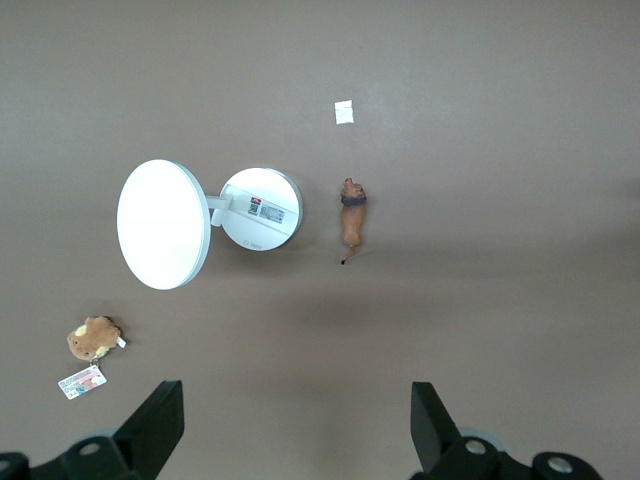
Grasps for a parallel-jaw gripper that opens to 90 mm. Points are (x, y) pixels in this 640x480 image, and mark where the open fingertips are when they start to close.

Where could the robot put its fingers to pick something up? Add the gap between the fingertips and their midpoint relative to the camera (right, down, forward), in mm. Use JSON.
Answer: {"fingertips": [[335, 212], [372, 213]], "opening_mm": 49, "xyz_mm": [41, -42, 520]}

